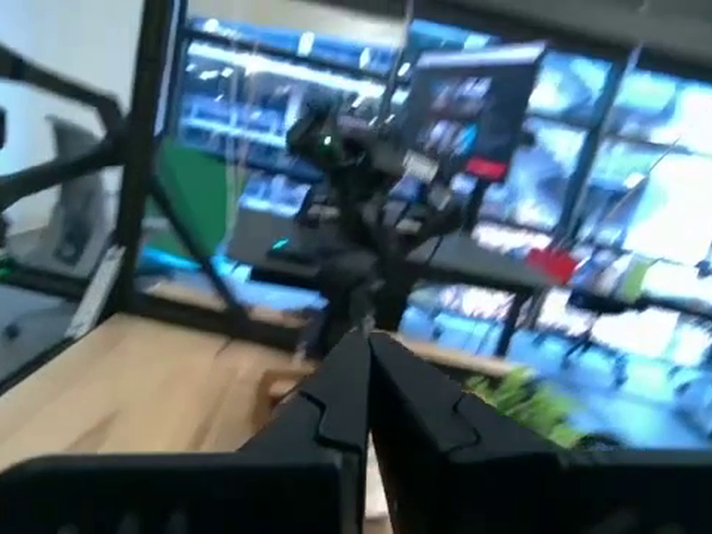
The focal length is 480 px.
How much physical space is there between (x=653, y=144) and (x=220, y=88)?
3.143 m

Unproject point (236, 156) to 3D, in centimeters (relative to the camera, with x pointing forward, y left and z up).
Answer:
(341.2, 85.8, 79.2)

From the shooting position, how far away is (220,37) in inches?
126.51

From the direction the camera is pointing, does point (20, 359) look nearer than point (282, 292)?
Yes

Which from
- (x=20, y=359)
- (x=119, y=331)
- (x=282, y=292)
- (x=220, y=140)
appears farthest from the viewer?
(x=220, y=140)

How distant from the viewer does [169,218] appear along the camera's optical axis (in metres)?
0.761

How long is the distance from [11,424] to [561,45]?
3832mm

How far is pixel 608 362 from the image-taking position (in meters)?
3.755

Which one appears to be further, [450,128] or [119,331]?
[450,128]

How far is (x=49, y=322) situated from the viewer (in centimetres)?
67.2

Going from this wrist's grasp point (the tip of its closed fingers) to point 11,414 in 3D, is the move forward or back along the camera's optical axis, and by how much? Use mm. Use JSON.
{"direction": "forward", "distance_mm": 367}

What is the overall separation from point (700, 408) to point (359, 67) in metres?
3.267

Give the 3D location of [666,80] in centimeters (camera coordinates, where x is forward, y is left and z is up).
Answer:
(350.8, -219.1, 131.6)

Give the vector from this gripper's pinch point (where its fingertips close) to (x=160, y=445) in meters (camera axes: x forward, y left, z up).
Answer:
(0.387, 0.211, -0.171)

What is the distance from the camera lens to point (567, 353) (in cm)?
363.0

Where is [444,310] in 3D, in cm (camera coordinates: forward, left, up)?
(328.6, -59.0, -29.5)

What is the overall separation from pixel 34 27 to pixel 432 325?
2.848 metres

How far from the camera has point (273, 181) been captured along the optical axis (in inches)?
133.73

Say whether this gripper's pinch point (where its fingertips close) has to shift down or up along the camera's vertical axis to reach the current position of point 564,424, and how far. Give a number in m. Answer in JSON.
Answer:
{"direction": "down", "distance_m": 0.131}

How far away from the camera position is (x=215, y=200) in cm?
320.2

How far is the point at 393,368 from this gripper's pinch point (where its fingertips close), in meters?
0.025

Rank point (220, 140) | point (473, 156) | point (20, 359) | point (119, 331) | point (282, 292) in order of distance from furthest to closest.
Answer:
1. point (220, 140)
2. point (473, 156)
3. point (282, 292)
4. point (119, 331)
5. point (20, 359)

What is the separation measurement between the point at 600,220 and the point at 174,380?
12.351 ft

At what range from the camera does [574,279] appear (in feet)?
8.041

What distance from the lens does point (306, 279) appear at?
101.3 centimetres

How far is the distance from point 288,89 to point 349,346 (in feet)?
11.393

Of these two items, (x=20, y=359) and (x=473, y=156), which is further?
(x=473, y=156)
